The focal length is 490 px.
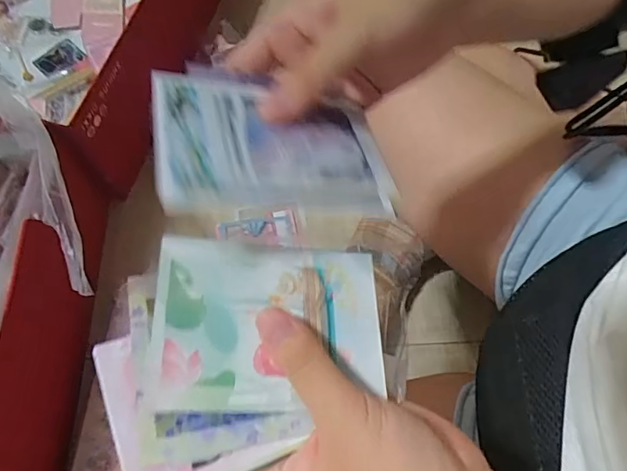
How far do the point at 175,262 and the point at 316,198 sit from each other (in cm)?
6.9

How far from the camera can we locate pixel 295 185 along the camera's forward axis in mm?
216

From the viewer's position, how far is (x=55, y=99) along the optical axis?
671 mm

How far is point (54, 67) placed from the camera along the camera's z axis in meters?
0.699

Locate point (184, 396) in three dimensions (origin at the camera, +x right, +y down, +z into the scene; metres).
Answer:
(-0.051, 0.064, 0.196)

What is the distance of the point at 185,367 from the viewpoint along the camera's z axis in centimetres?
20.1

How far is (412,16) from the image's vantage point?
0.761 feet

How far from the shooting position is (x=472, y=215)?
0.458m

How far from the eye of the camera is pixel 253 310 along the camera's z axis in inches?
8.71

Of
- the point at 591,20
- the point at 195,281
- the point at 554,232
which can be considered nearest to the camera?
the point at 195,281

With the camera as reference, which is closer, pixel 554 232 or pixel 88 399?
pixel 554 232

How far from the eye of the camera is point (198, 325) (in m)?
0.211

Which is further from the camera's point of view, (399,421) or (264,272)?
(264,272)

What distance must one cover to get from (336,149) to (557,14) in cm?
15.5

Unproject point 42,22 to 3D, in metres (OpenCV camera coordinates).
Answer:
(-0.400, -0.315, 0.731)

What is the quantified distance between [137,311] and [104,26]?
0.652m

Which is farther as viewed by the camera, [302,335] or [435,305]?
[435,305]

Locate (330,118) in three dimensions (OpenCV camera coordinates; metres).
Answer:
(0.009, -0.060, 0.252)

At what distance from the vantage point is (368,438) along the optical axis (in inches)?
7.26

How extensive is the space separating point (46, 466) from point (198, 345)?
357 millimetres

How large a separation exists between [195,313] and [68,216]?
0.232 m

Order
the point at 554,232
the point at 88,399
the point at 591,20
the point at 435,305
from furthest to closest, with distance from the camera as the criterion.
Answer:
the point at 435,305 > the point at 88,399 > the point at 554,232 > the point at 591,20

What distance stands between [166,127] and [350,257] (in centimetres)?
10.5
